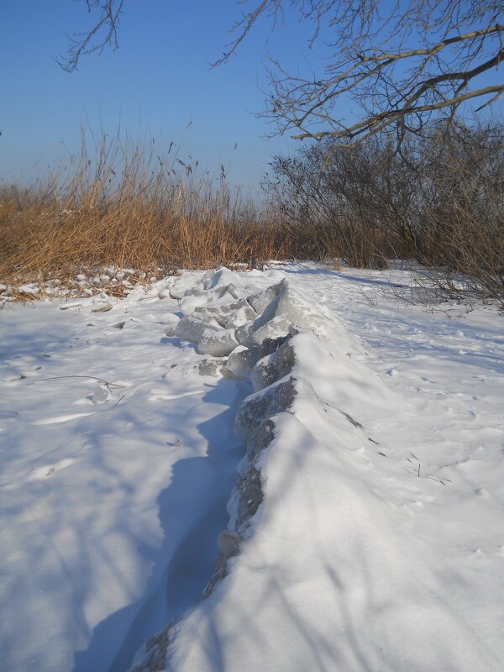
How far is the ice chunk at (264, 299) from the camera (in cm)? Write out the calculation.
Edges: (247, 302), (287, 282)
Physical size ≈ 30.8 cm
Apparent size = √((287 − 247)² + (302 − 282)²) = 45 px
Focal length ≈ 490 px
Depth = focal length × physical size / apparent size = 490 × 30.8 / 45 = 335.4 cm
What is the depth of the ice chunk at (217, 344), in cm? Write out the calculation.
Edges: (197, 344), (238, 342)
Physical size ≈ 24.3 cm
Apparent size = √((238 − 197)² + (344 − 342)²) = 41 px
Depth = focal length × physical size / apparent size = 490 × 24.3 / 41 = 290.4 cm
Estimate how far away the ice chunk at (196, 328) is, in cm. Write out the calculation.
Edges: (181, 318), (215, 332)
Physical size ≈ 24.9 cm
Apparent size = √((215 − 181)² + (332 − 318)²) = 37 px
Depth = focal length × physical size / apparent size = 490 × 24.9 / 37 = 329.8 cm
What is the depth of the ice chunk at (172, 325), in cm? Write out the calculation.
Edges: (170, 313), (170, 337)
Physical size ≈ 19.8 cm
Apparent size = 337 − 313 = 24 px
Depth = focal length × physical size / apparent size = 490 × 19.8 / 24 = 404.2 cm
